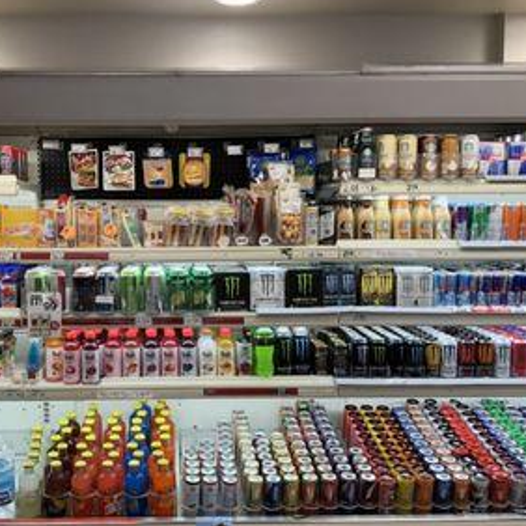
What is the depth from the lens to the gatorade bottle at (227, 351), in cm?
360.0
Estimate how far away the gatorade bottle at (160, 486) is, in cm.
334.2
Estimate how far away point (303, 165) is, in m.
3.715
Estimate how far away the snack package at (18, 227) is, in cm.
351.8
